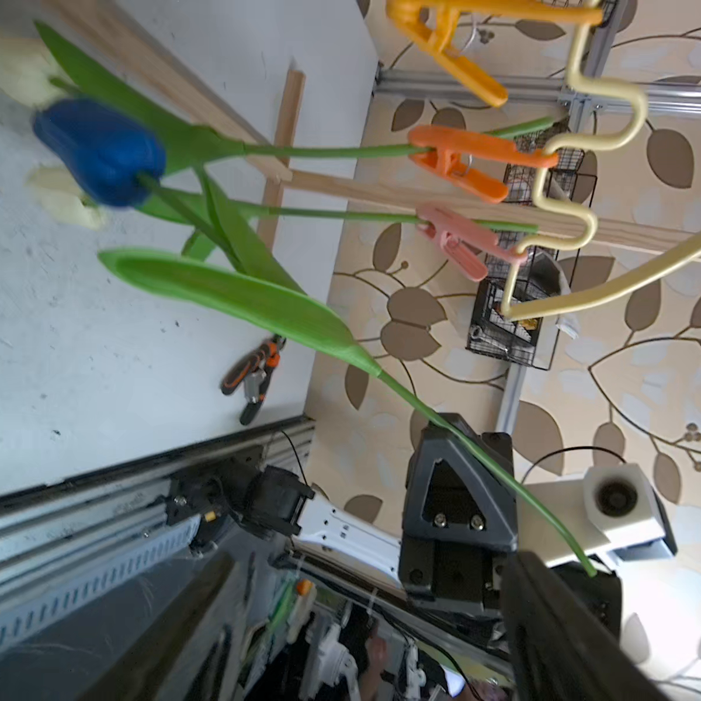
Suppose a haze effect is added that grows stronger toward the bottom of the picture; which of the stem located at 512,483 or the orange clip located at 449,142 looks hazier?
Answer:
The stem.
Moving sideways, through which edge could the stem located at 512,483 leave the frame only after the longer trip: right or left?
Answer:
Left.
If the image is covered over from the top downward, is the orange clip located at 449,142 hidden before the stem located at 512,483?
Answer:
Yes.
